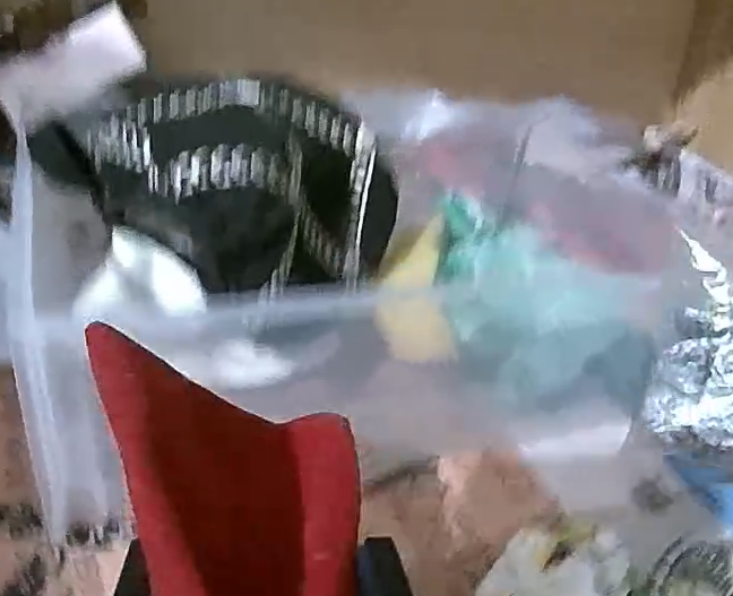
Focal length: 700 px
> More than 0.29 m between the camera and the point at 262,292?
No
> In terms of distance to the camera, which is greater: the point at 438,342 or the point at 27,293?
The point at 438,342
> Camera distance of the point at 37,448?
0.151 m
